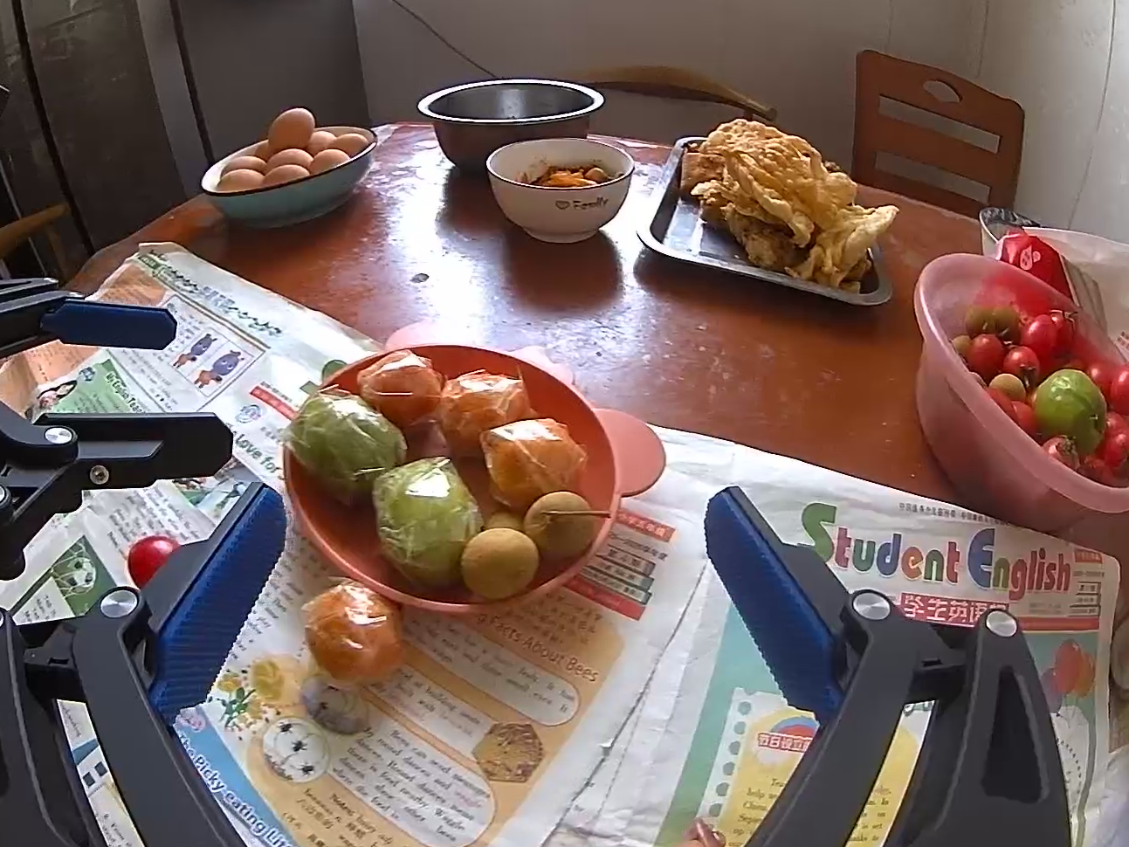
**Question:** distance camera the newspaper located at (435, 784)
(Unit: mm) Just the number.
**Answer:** 141

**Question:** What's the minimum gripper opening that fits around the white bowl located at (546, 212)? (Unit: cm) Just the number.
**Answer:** 10.0

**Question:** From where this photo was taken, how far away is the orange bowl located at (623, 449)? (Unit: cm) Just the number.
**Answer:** 22.5

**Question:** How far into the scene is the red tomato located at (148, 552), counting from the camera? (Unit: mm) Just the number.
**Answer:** 190

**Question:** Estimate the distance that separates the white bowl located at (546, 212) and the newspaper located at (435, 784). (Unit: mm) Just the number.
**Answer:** 349

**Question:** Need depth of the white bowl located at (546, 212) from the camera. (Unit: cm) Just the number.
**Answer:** 37.8

